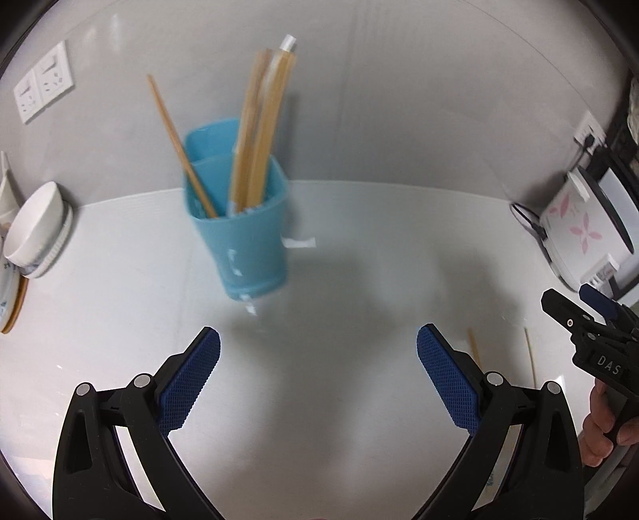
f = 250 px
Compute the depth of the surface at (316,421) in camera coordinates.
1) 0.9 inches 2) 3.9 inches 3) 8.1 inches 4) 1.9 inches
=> 3) 8.1 inches
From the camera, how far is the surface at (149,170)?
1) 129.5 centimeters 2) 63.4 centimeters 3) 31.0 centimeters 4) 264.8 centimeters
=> 3) 31.0 centimeters
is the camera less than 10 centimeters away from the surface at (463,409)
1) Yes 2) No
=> 1) Yes
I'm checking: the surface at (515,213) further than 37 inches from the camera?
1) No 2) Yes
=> 1) No
